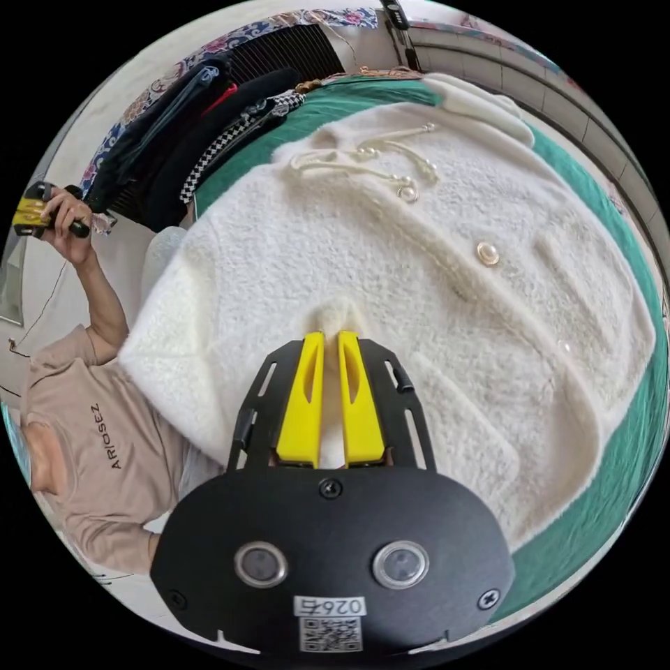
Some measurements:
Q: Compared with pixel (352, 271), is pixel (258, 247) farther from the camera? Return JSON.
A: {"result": true}
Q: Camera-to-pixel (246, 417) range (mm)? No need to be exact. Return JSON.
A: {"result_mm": 70}
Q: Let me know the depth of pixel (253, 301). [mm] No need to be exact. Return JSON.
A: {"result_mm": 151}
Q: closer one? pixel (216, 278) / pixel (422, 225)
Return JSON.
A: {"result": "pixel (422, 225)"}
